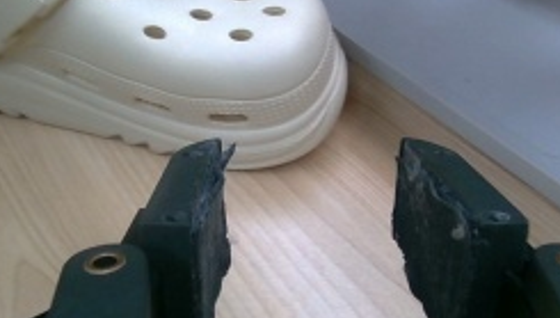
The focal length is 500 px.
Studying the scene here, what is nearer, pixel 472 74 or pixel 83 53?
pixel 83 53

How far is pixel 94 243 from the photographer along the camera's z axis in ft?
0.721

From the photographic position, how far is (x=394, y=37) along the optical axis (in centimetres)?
28.2

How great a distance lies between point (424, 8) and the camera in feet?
0.972

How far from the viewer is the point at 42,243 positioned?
8.69 inches

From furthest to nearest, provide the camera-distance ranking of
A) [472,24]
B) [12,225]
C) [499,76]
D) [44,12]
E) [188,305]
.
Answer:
[472,24] > [499,76] > [12,225] > [44,12] > [188,305]

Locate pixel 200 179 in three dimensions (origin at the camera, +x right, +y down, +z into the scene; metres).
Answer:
(-0.014, 0.003, 0.084)

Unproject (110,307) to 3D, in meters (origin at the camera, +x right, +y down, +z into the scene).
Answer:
(-0.020, 0.018, 0.060)

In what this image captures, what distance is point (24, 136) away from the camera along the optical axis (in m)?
0.259

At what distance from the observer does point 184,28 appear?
8.04 inches

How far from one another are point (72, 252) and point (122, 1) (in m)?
0.111

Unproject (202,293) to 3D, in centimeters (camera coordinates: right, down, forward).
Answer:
(-1.2, 2.0, 7.6)

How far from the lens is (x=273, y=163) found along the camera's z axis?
0.235 metres

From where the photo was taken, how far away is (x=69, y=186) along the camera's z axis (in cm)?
23.9

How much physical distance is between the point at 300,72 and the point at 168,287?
144mm

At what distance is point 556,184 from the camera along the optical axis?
0.717 ft

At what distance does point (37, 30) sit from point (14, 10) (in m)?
0.013

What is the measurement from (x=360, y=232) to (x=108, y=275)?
6.47 inches

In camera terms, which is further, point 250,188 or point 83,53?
point 250,188

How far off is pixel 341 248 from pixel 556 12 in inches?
7.77

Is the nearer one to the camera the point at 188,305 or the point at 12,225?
the point at 188,305

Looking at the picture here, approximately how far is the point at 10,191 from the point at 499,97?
0.805 feet

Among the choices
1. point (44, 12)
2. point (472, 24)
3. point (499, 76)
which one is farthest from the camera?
point (472, 24)
